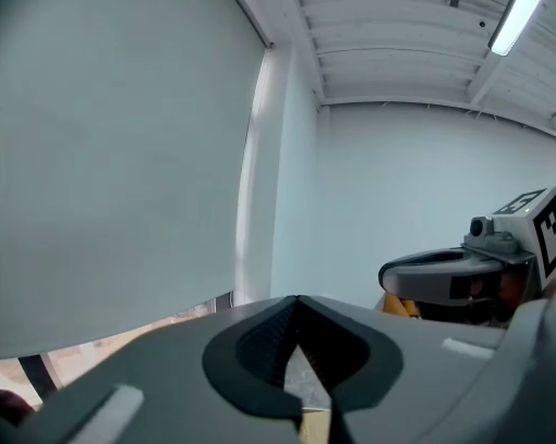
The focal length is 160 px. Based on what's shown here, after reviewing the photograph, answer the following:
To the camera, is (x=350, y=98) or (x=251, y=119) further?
(x=350, y=98)

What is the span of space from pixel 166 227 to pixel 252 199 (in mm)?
463

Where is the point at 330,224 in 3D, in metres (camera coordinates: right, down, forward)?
(0.551, 0.030, 1.657)

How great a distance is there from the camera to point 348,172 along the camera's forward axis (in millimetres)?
1591

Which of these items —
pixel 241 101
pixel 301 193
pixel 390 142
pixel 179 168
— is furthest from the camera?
pixel 390 142

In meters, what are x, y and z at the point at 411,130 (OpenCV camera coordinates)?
(1.413, -1.008, 1.283)

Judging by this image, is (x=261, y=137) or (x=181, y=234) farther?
(x=261, y=137)

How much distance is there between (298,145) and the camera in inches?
42.28

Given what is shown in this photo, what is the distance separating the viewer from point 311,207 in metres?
1.520

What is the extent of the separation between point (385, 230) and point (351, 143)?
100.9cm

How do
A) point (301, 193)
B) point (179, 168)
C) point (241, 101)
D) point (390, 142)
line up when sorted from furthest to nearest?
point (390, 142), point (301, 193), point (241, 101), point (179, 168)

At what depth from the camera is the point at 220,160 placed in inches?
28.80

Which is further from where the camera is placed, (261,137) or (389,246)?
(389,246)

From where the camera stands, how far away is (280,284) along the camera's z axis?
2.968 feet

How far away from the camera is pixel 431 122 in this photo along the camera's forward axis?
117.4cm

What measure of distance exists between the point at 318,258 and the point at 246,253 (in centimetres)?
103.7

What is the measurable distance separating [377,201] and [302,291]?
1130 mm

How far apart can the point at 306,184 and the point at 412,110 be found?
5.177 ft

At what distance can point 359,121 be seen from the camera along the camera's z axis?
1539 millimetres

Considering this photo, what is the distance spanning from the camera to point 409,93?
1.195 metres

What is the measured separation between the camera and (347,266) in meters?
1.571

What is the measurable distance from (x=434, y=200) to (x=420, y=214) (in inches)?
8.59

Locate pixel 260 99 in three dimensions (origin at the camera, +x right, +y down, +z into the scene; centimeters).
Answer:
(-13.3, -77.6, 90.5)
